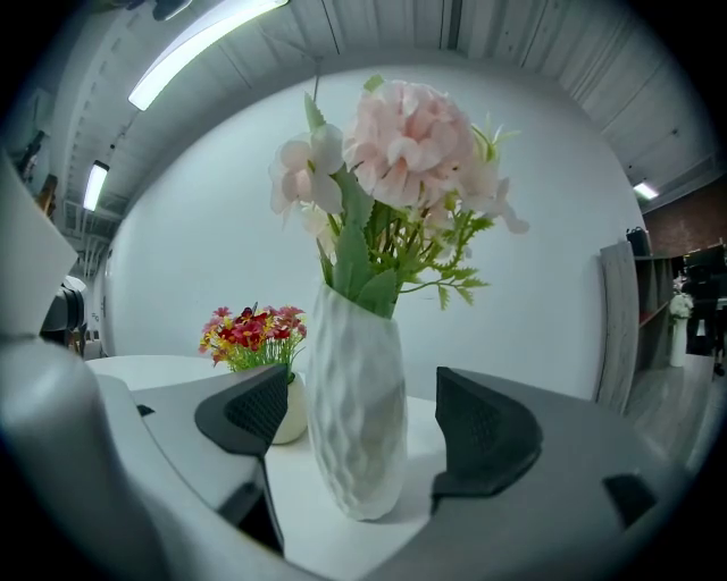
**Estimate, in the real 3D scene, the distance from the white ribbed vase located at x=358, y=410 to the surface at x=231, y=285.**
635 mm

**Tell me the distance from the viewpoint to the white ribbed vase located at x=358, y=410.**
80 mm

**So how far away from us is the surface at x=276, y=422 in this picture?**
65 mm

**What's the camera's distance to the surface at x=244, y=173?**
556 mm

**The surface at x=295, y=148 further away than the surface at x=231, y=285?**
no

